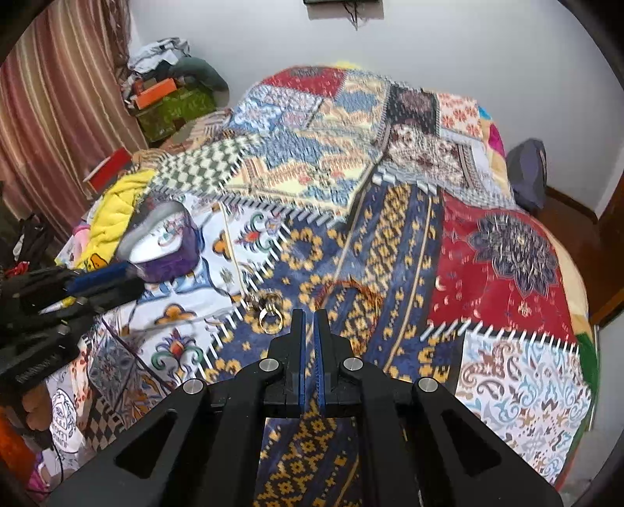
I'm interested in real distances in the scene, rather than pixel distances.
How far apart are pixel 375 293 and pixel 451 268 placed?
0.250 ft

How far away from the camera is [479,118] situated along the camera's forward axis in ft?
1.464

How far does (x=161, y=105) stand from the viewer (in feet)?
3.648

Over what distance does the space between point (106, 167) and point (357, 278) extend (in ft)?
4.346

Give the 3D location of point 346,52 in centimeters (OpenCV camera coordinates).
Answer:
(23.5, -114.7, 96.8)

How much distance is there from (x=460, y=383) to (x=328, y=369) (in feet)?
0.308

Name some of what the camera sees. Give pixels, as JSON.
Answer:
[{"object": "dark bag", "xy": [527, 176]}, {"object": "striped curtain", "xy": [51, 98]}, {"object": "bracelet", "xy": [351, 291]}]

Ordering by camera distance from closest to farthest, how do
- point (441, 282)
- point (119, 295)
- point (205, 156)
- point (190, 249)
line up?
point (119, 295)
point (441, 282)
point (190, 249)
point (205, 156)

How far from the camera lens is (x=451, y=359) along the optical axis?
0.121 meters

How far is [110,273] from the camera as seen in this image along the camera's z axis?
0.434 ft

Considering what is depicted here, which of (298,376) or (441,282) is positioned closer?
(298,376)

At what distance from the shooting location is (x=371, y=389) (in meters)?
0.066

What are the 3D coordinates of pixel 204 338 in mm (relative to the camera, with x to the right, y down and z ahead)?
(-86, 69, 187)

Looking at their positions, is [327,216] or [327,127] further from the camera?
[327,127]

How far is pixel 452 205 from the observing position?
215 mm

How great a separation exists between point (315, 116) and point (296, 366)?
60.3 centimetres

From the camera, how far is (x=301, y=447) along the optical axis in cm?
12.8

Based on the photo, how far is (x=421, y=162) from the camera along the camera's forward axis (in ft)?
1.347
